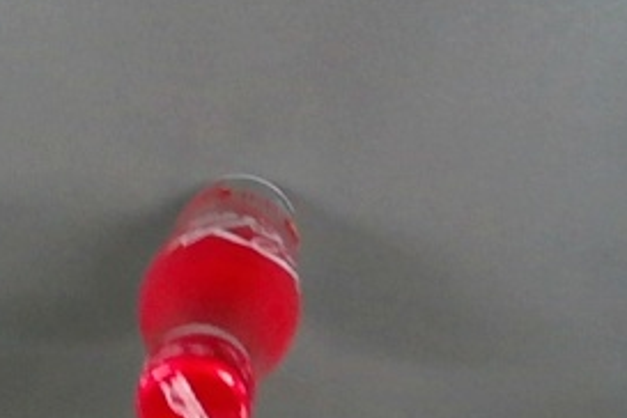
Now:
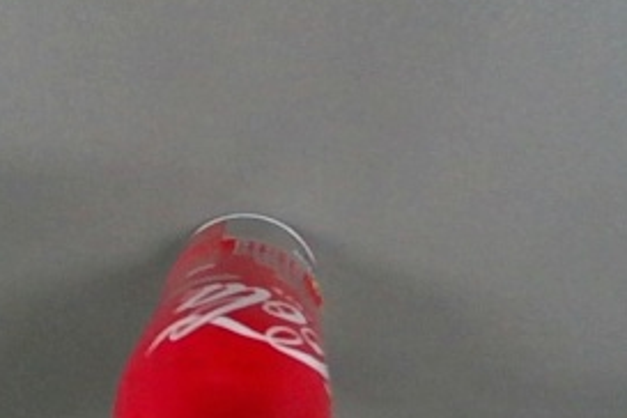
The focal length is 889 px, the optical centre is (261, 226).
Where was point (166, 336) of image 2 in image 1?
[179, 243]
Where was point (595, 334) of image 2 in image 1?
[522, 278]
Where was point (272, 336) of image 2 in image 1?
[256, 243]
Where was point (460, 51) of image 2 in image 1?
[413, 47]
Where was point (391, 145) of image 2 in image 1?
[357, 121]
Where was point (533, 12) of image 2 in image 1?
[471, 17]
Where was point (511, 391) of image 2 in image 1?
[453, 324]
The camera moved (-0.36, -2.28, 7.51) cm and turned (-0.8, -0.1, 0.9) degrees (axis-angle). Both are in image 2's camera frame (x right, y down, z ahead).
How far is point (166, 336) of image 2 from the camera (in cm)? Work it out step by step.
Same point in image 1: (179, 243)
Lens distortion: small
With the camera's turn undone = (179, 243) rotated by (0.8, 0.1, -0.9) degrees = (181, 232)
Disparity in y = 232 - 336 = -104 px
Pixels from centre = 232 - 226 = 6 px
Depth = (focal length * move down - pixels from centre * move ahead) / disparity = (889 * (-2.28) - 6 * 7.51) / (-104) = (-2026.92 - 45.06) / (-104) = -2071.98 / (-104) = 19.9 cm
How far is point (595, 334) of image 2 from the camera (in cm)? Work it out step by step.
Same point in image 1: (522, 278)
Lens distortion: small
With the camera's turn undone = (522, 278) rotated by (0.8, 0.1, -0.9) degrees = (524, 261)
Disparity in y = 261 - 334 = -73 px
Pixels from centre = 261 - 226 = 35 px
Depth = (focal length * move down - pixels from centre * move ahead) / disparity = (889 * (-2.28) - 35 * 7.51) / (-73) = (-2026.92 - 262.85) / (-73) = -2289.77 / (-73) = 31.4 cm
